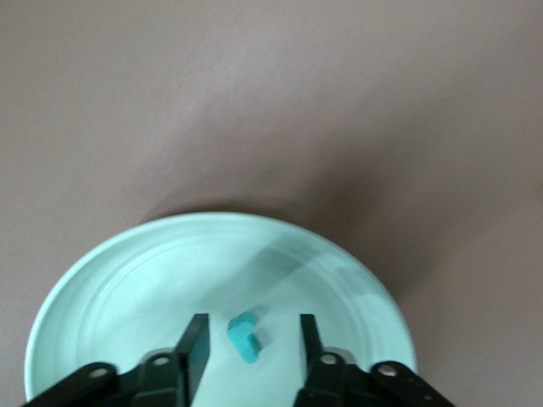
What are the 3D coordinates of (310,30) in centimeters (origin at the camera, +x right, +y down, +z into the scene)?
(1.7, -8.3, 15.4)

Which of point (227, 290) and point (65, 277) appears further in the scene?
point (227, 290)

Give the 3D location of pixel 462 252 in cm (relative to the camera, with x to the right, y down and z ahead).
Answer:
(10.4, 2.5, 18.1)

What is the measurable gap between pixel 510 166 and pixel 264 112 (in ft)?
0.43

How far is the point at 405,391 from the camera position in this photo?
0.10 m

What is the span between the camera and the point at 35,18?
15.0cm

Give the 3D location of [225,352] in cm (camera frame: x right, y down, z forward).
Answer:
(-2.8, 8.2, 18.4)

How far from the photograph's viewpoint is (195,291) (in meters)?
0.17

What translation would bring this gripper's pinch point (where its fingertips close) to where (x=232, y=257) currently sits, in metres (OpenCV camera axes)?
(-0.011, -0.037, 0.003)

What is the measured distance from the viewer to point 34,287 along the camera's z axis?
178 mm

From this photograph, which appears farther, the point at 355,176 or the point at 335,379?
the point at 355,176

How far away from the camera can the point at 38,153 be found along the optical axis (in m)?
0.16

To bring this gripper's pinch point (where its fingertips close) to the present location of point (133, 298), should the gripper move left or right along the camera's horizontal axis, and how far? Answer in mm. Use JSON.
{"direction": "left", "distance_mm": 64}

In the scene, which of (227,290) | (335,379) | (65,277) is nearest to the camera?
(335,379)

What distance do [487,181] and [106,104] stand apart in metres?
0.20

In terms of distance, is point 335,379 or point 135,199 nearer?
point 335,379

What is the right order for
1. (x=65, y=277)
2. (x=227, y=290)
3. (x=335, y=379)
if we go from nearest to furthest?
1. (x=335, y=379)
2. (x=65, y=277)
3. (x=227, y=290)

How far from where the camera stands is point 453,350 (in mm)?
194

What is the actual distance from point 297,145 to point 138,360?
0.485ft

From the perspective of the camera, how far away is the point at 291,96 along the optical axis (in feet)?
0.53

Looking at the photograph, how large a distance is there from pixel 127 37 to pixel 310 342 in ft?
0.52

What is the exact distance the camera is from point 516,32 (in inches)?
6.17

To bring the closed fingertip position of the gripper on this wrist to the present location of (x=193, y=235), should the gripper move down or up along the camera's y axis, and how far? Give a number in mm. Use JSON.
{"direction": "up", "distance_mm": 49}

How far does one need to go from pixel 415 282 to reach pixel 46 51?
8.71 inches

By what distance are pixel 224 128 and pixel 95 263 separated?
3.49 inches

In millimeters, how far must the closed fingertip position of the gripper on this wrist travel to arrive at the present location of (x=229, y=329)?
18

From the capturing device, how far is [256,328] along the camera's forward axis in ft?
0.59
